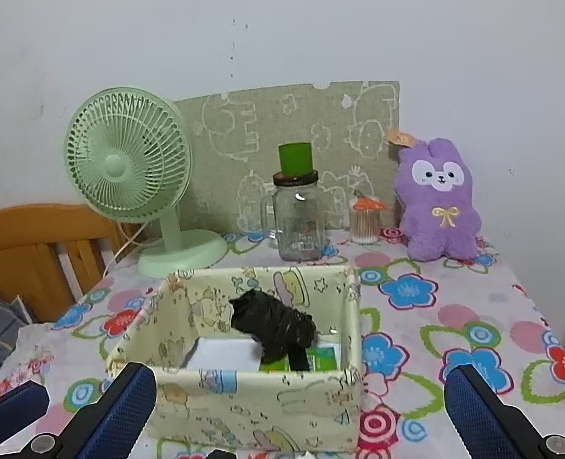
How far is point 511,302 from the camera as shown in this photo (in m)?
0.408

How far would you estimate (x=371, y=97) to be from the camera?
0.611 metres

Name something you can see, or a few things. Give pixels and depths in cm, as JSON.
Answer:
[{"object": "green pack", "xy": [323, 359], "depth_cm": 31.8}, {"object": "pale yellow fabric basket", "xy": [254, 410], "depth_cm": 23.5}]

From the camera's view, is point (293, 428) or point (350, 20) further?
point (350, 20)

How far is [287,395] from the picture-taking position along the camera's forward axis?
0.734 feet

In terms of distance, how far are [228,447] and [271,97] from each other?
571mm

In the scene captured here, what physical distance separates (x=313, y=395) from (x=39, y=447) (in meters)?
0.190

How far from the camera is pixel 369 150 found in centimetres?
64.6

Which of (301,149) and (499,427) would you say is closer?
(499,427)

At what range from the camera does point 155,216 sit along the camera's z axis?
0.551 meters

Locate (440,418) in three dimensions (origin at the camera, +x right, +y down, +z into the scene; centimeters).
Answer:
(14.0, 16.5, 26.6)

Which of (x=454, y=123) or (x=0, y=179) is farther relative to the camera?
(x=0, y=179)

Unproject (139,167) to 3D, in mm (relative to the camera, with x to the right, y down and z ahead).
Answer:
(-202, -91, 482)

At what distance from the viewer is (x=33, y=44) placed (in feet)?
2.107

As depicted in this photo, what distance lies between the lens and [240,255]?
25.18 inches

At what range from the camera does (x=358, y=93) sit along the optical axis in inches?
24.11

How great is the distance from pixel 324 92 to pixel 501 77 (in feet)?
1.119

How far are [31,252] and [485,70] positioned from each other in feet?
3.810
